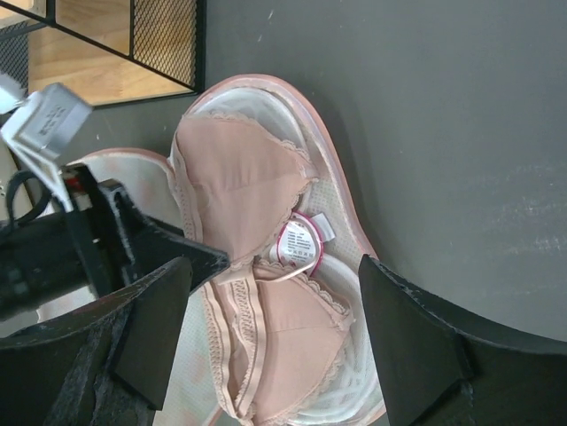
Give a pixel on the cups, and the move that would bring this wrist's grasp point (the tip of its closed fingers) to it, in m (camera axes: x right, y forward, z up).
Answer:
(244, 186), offset (-0.030, 0.148, 0.045)

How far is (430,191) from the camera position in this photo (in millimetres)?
278

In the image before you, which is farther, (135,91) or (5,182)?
(5,182)

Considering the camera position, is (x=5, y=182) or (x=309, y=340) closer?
(x=309, y=340)

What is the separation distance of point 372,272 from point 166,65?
1.120 ft

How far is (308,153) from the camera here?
0.280 m

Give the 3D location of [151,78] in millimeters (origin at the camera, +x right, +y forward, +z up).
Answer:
(-145, 380, 151)

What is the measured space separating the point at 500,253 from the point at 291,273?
0.520ft

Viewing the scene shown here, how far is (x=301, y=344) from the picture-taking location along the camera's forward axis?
276mm

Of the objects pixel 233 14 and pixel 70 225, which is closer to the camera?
pixel 70 225

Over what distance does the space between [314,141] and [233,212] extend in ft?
0.300

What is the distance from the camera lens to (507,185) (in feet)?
0.837

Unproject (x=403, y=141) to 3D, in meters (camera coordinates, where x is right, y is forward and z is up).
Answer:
(0.099, 0.285, 0.061)

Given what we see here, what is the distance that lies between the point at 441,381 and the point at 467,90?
0.255 m

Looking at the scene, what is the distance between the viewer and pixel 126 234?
0.724 feet

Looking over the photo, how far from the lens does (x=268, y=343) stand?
0.955ft

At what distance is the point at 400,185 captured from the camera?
287 millimetres

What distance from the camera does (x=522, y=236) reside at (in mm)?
252

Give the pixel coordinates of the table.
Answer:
(469, 177)
